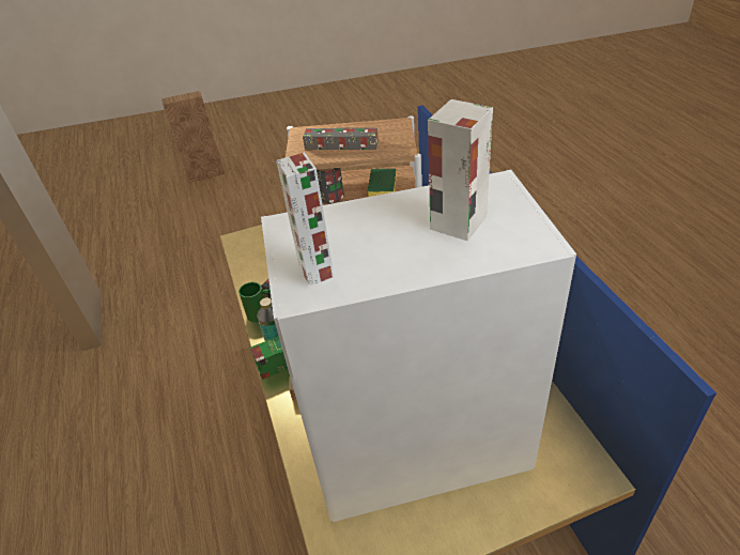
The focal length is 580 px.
How far does the box seen at <459, 167> lie from the point of view of this shot, in metres?
=> 0.85
How far does the mug seen at <251, 299> lie from the point of view of this shot, in metres?
=> 1.66
How far does the point at <19, 202> lie from the point of view of this shot, in metres?
=> 2.10
